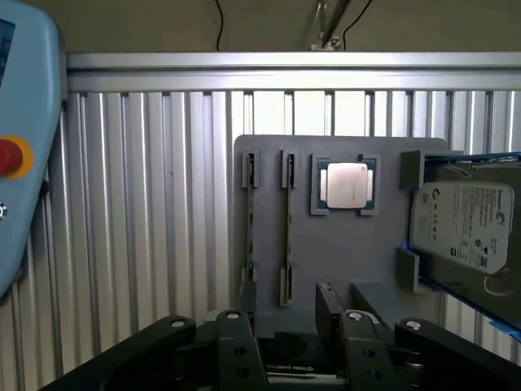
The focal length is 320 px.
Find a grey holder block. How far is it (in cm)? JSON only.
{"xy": [408, 261], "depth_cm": 29.3}
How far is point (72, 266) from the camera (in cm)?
32.1
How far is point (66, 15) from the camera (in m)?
1.114
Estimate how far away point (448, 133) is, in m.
0.319
